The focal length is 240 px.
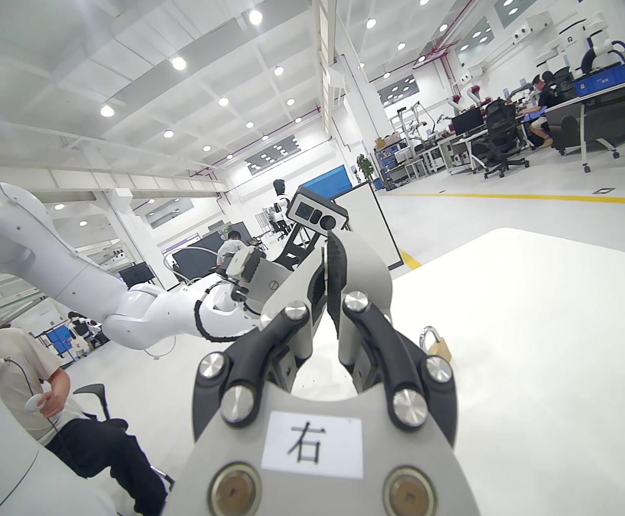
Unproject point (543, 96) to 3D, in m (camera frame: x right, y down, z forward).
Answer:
(3.360, -2.215, 3.157)

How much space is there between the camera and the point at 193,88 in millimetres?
3995

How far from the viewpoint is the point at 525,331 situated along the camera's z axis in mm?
275

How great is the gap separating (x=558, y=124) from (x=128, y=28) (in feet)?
18.639

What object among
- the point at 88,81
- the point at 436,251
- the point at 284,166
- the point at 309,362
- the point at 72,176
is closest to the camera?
the point at 309,362

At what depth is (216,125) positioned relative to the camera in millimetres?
5304

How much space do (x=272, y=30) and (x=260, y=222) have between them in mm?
4053

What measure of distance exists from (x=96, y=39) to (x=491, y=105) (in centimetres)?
565.0

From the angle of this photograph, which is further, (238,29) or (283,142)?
(283,142)

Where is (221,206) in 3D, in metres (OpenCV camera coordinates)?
(-2.629, -1.061, 6.337)

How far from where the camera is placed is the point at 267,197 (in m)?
6.389

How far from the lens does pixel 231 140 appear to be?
6.119 metres

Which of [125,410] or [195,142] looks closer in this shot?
[125,410]

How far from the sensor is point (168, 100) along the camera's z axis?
3964 millimetres

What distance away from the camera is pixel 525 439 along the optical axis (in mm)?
179

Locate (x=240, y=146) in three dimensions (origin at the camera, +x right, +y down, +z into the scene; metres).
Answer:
(-2.134, -2.787, 6.440)

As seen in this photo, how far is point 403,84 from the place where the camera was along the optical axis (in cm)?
638.0

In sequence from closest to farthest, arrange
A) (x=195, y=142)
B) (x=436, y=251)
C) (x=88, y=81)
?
(x=436, y=251), (x=88, y=81), (x=195, y=142)

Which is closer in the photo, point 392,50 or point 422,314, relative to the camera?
point 422,314

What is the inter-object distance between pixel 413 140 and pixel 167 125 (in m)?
5.950

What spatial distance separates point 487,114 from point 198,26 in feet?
14.965

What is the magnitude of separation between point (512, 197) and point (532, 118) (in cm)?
312.8

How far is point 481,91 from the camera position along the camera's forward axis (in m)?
5.676
